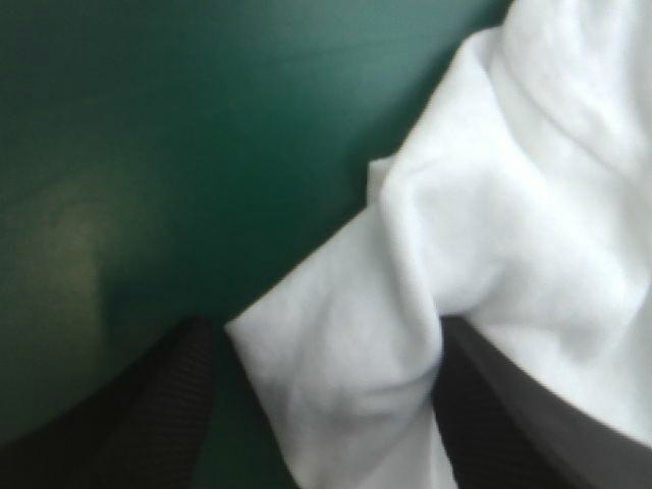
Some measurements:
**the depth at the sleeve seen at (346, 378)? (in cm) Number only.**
10.9

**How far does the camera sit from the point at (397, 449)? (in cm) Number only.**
12.3

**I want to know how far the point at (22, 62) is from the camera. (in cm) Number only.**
10.1

